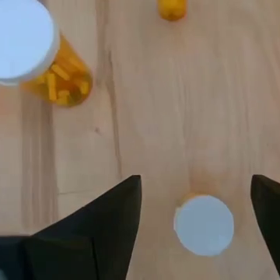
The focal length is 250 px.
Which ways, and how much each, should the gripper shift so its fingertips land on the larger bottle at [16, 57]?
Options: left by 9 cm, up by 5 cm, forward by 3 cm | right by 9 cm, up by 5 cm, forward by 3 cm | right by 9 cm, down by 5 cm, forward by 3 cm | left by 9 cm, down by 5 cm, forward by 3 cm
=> left by 9 cm, up by 5 cm, forward by 3 cm
